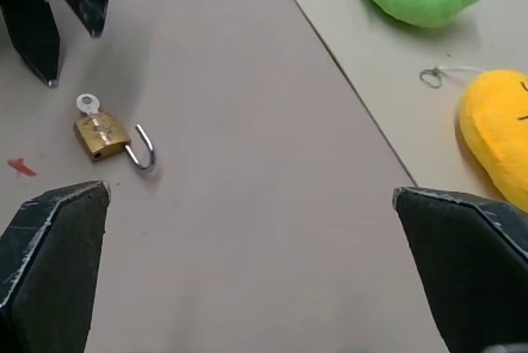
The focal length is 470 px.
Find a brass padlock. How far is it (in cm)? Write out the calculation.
Location: (102, 135)
Edge pixels: (96, 161), (121, 123)
Apparent size = sqrt((121 - 96)^2 + (161 - 123)^2) = 45 px
Actual size: about 2.4 cm
Distance from the camera = focal length * actual size / apparent size = 470 * 2.4 / 45 = 25.1 cm
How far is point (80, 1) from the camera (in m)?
0.218
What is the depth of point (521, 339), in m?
0.065
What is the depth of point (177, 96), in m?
0.274
